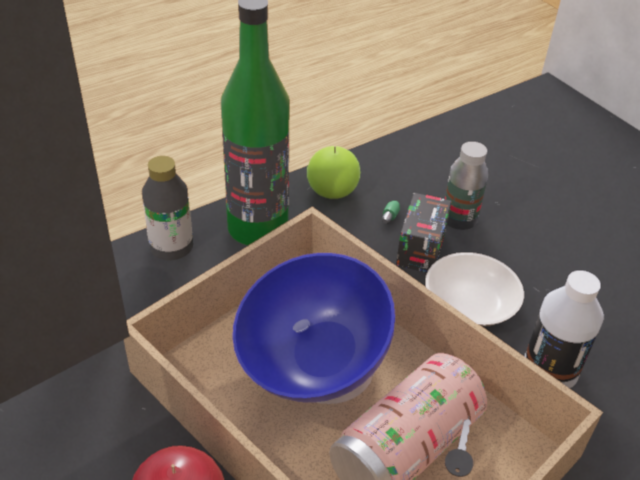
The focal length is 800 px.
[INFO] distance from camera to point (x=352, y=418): 31 inches
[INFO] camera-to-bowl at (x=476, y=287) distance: 37 inches
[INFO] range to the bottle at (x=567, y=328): 30 inches
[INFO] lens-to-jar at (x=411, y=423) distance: 28 inches
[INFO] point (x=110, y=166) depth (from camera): 86 inches
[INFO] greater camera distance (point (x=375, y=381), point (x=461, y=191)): point (x=461, y=191)
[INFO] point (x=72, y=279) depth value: 24 inches
